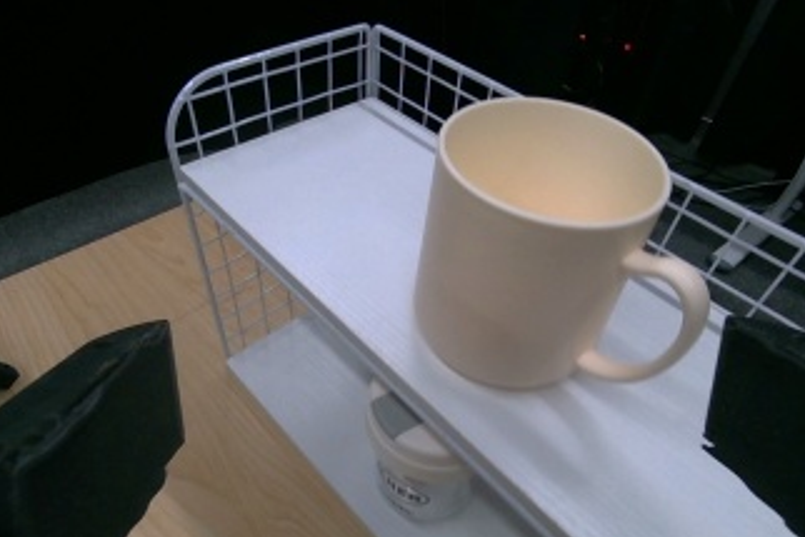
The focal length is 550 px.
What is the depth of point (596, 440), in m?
0.21
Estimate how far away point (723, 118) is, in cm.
184.0
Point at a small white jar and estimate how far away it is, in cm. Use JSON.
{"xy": [411, 463], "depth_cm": 29.2}
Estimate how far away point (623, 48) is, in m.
1.83
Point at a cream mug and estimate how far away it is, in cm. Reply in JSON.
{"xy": [536, 246], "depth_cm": 16.7}
